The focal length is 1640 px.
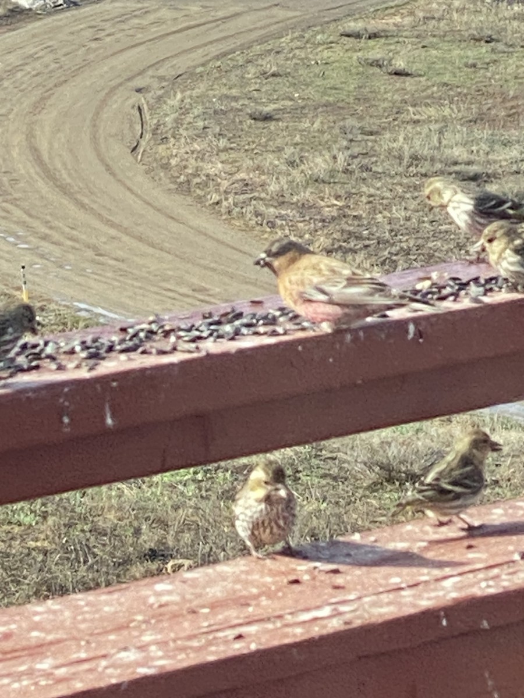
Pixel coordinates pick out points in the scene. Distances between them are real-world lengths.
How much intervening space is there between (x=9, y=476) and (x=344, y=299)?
150 centimetres

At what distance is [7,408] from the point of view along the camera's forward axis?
3314 millimetres

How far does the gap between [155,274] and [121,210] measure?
8.39 feet

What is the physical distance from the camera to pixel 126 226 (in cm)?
1869

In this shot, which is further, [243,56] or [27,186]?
[243,56]

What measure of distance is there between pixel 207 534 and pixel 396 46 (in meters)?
20.4

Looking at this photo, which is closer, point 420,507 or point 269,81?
point 420,507

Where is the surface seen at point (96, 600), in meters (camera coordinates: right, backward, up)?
(-0.35, -3.48, -0.54)

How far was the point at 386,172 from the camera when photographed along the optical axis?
20.1 m

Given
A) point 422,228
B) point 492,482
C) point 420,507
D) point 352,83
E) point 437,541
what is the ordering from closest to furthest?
point 437,541
point 420,507
point 492,482
point 422,228
point 352,83

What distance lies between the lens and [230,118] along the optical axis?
23406 millimetres

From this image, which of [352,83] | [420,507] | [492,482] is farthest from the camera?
[352,83]

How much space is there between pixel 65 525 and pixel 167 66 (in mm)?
18214

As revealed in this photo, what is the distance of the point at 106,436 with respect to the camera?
3406 millimetres

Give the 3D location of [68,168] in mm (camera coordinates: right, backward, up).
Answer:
(-2459, -20828, 2295)

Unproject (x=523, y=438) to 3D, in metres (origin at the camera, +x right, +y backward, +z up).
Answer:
(1.70, -10.66, -0.58)

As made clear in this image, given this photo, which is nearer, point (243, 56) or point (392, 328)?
point (392, 328)

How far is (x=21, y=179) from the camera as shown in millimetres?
20438

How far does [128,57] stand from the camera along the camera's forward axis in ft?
88.8

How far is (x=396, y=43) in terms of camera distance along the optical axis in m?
28.1

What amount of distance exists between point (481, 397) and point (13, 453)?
44.9 inches

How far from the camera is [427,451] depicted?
33.5ft

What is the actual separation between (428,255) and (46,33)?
14.1 metres
